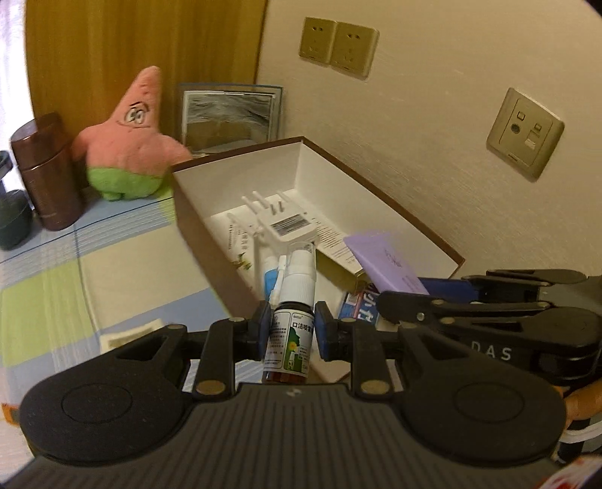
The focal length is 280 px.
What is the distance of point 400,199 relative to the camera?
43.3 centimetres

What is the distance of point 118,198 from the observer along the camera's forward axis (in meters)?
0.459

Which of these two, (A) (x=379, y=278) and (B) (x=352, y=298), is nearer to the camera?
(A) (x=379, y=278)

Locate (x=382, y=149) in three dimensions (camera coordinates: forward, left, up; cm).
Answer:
(42.5, -14.4, 14.6)

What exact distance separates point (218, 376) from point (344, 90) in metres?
0.483

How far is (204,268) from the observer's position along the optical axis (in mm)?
371

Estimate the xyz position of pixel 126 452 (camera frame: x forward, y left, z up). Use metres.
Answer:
(0.035, 0.032, -0.041)

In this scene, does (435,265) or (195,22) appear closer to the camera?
(435,265)

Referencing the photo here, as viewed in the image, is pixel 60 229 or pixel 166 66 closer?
pixel 60 229

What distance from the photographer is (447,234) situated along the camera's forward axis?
0.384m

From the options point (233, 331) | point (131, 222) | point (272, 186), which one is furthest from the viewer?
point (272, 186)

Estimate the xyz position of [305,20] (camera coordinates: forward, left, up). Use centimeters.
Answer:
(41.6, -2.3, 41.6)

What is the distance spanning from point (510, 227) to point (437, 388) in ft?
1.167

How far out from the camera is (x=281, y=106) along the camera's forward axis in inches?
22.50

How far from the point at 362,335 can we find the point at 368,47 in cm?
43.5

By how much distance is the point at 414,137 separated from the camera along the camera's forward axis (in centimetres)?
37.1

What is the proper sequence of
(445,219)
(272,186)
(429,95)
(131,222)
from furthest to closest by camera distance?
(272,186)
(131,222)
(445,219)
(429,95)

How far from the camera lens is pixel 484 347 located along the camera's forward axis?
92mm

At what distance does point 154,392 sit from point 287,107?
0.601 metres

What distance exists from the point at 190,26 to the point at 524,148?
599 millimetres

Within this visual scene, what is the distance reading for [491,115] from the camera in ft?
0.868

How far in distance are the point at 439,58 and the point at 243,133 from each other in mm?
406

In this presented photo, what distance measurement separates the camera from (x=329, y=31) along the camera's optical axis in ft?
1.280
